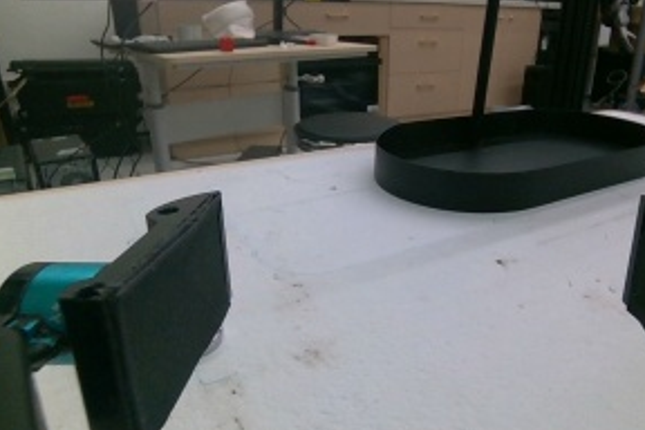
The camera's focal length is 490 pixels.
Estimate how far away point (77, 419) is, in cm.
16.3
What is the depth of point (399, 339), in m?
0.210
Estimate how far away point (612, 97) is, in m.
3.481
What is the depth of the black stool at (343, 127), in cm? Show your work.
Actual size ≈ 29.3 cm
Opposite edges: (297, 134), (395, 121)
Size in the image = √((395 − 297)² + (134 − 121)²) = 99 px
Depth = focal length × actual size ÷ size in the image = 490 × 29.3 ÷ 99 = 145.0 cm
